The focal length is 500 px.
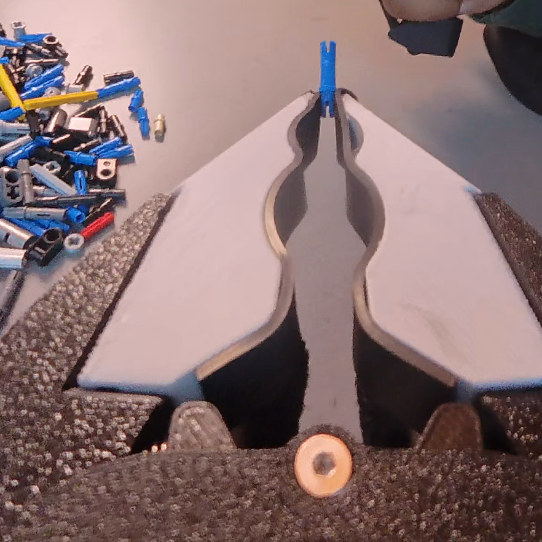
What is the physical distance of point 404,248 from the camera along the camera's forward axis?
3.30 inches

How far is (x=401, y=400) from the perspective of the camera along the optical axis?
76 mm

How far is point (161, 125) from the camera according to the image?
260 mm

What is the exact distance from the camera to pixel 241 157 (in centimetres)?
10.6

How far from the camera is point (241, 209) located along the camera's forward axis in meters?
0.094

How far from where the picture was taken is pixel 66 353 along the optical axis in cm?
7.6

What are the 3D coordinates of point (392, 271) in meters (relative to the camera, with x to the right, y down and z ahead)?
(0.020, -0.001, 0.081)

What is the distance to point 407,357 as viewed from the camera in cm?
7.1

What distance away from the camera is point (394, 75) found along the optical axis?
31.7 centimetres

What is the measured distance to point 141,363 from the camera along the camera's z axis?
74 millimetres

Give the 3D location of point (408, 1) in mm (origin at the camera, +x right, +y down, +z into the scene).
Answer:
(75, -145, 235)

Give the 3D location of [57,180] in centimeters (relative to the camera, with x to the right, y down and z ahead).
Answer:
(-9.3, -4.3, 23.1)

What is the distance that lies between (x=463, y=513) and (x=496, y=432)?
0.013 metres
